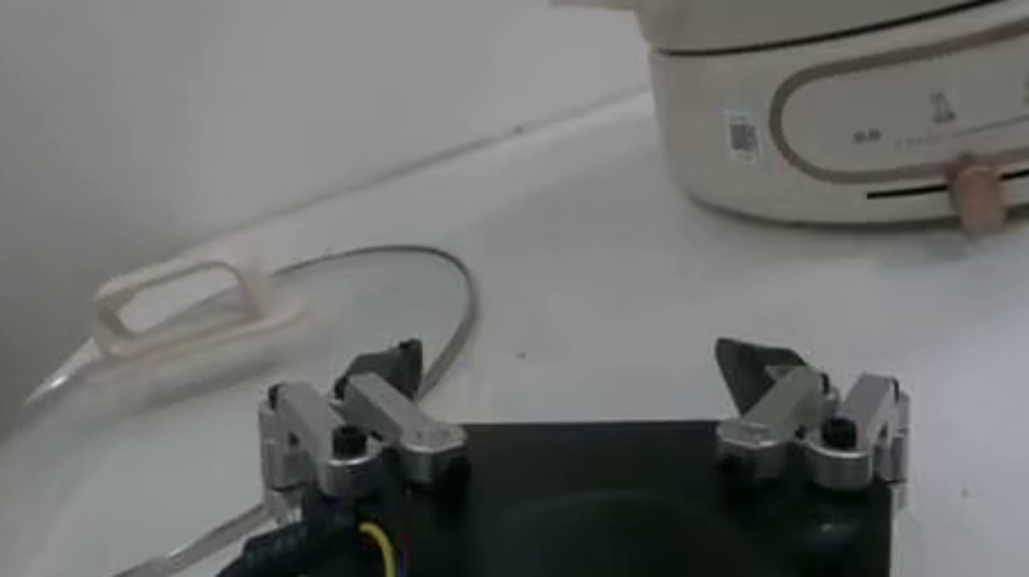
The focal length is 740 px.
Prompt: Width across the handle @ (x=268, y=308), please. Answer in meters.
Response: Just about 0.044 metres.

Prompt: Camera-to-handle @ (x=268, y=308) range (meters)?
Response: Looks like 0.376 metres.

